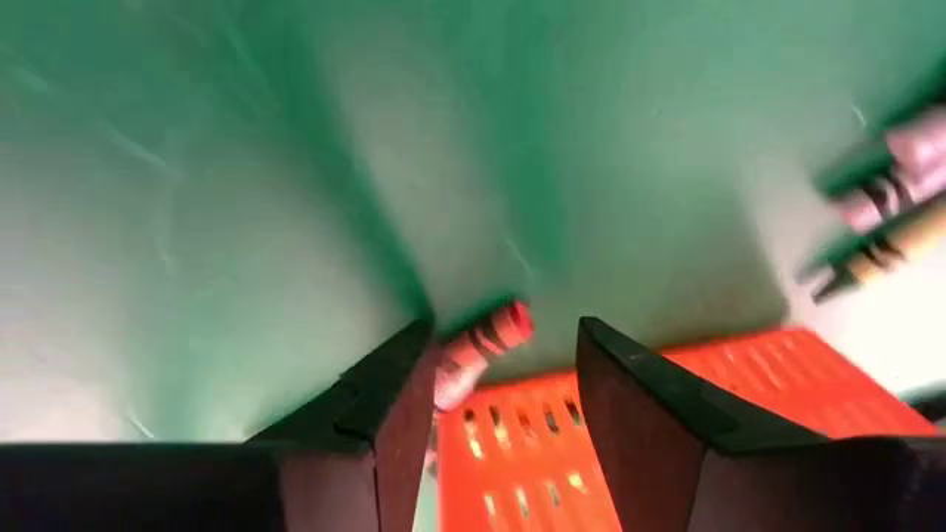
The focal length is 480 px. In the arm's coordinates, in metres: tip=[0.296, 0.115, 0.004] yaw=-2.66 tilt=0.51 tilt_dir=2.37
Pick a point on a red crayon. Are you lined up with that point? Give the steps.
Red crayon: at (488, 333)
Where the gripper would land: (510, 333)
Gap right in the picture ≈ -0.005 m
Gap up in the picture ≈ 0.001 m
Picture right, in the arm's axes = (cos(yaw), sin(yaw)) = (cos(-2.66), sin(-2.66)) = (-0.886, -0.463)
Picture up, in the arm's axes = (-sin(yaw), cos(yaw)) = (0.463, -0.886)
Move = gap right × picture right + gap up × picture up = -0.005 × (-0.886, -0.463) + 0.001 × (0.463, -0.886) = (0.005, 0.001) m
Target = tip + move = (0.296, 0.115) + (0.005, 0.001) = (0.301, 0.116) m
Length of the move = √(0.005² + 0.001²) = 0.005 m
Lined up (within 0.02 m)? 0.005 < 0.02, so yes
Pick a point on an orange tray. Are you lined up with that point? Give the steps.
Orange tray: at (750, 370)
Where the gripper would land: (510, 333)
Gap right in the picture ≈ 0.075 m
Gap up in the picture ≈ -0.035 m
Picture right, in the arm's axes = (cos(yaw), sin(yaw)) = (cos(-2.66), sin(-2.66)) = (-0.886, -0.463)
Picture up, in the arm's axes = (-sin(yaw), cos(yaw)) = (0.463, -0.886)
Move = gap right × picture right + gap up × picture up = 0.075 × (-0.886, -0.463) + (-0.035) × (0.463, -0.886) = (-0.083, -0.004) m
Target = tip + move = (0.296, 0.115) + (-0.083, -0.004) = (0.213, 0.111) m
Length of the move = √((-0.083)² + (-0.004)²) = 0.083 m
Lined up (within 0.02 m)? 0.083 ≥ 0.02, so no
